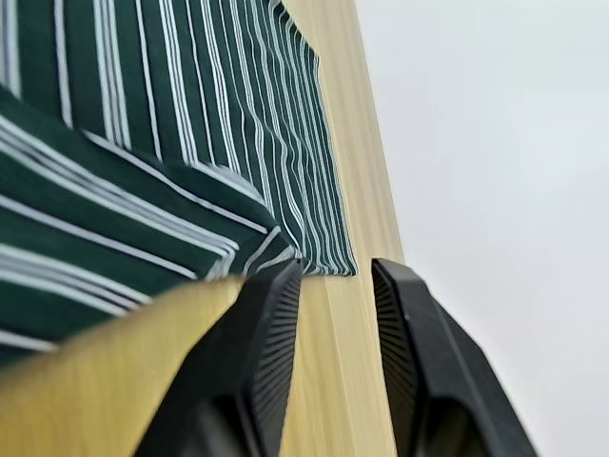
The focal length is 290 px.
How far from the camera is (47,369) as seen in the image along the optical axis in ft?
0.383

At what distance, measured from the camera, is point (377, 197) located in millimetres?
572

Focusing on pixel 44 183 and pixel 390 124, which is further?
pixel 390 124

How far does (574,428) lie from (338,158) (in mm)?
685

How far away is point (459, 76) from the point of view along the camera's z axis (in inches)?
24.36

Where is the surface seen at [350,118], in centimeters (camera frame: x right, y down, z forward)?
(7.5, -22.0, 50.7)

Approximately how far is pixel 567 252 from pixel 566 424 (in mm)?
333

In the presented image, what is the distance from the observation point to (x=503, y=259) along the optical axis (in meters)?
0.591

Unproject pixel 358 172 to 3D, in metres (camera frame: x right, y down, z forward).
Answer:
(0.085, -0.121, 0.487)

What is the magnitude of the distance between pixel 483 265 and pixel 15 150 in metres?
0.695

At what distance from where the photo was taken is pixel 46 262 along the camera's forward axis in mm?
116

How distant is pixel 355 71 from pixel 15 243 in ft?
2.056

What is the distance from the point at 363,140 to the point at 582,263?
0.472m

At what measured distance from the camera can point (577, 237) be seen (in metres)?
0.543

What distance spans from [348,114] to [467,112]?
297 millimetres

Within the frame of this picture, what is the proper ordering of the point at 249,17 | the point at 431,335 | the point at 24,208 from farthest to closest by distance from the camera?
1. the point at 249,17
2. the point at 24,208
3. the point at 431,335

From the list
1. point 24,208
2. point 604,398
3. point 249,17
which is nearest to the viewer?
point 24,208

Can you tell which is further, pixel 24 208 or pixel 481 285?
pixel 481 285

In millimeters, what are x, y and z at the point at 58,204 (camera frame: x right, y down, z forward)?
(-105, -17, 122)

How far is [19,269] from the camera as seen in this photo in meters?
0.108

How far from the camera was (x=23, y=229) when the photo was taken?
11.1 centimetres

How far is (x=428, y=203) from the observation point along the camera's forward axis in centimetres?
64.5

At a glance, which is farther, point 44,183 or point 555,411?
point 555,411
